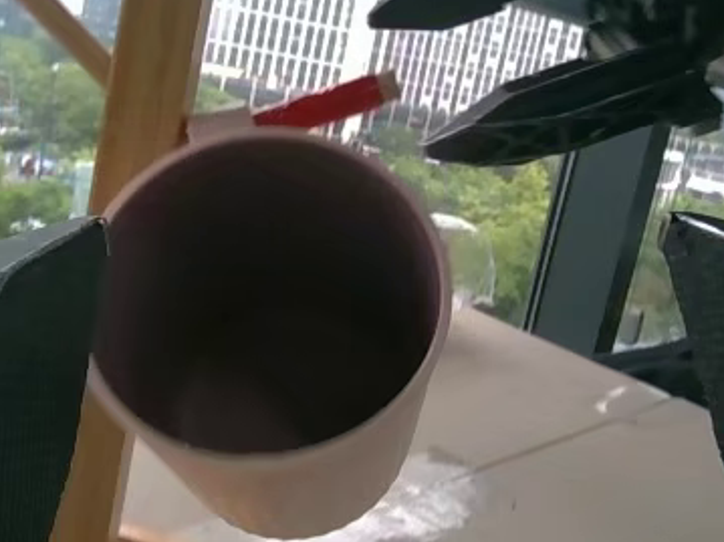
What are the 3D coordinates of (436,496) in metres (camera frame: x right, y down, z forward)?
(0.038, 0.116, 0.424)

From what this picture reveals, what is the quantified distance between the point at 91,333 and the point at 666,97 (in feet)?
0.631

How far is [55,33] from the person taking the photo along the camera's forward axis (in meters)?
0.188

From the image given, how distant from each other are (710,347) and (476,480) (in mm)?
376

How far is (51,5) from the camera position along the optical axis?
18.9cm

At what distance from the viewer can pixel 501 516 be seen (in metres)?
0.418

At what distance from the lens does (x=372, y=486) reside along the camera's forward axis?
0.528ft

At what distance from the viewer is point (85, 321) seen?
8.8cm

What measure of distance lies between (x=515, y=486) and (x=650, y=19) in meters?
0.296

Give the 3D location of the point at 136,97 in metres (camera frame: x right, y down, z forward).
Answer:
(-0.056, -0.043, 0.190)

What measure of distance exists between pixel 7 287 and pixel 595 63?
0.196 metres

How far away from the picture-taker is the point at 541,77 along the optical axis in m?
0.234

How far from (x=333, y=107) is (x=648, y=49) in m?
0.101

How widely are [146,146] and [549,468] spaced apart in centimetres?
36.5

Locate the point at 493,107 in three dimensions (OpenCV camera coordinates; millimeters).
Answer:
(38, -48, 232)

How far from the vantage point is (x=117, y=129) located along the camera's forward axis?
19.1cm

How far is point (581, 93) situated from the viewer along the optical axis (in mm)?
232

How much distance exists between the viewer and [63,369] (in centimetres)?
8.2
